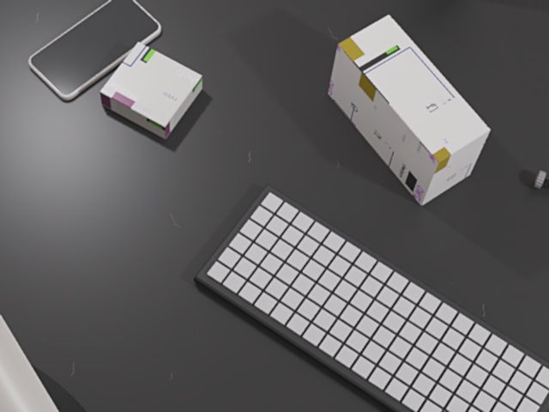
1. Could you estimate how far the phone at pixel x=93, y=46 is from the camera (cm)? Tell me briefly.
That's 127.8cm.
2. how far away is the box at pixel x=406, y=109 from the camera in this shot
Report lengths in cm. Tell me briefly.
Roughly 116.3cm.
3. Point x=32, y=269 is how far from the camera (cm)? Tell me briefly.
Roughly 116.7cm.
4. Measure how far the phone at pixel x=93, y=46 and the box at pixel x=406, y=109 are from each other. Report lengths in cm. Tell me briefly.
It comes to 35.7cm.
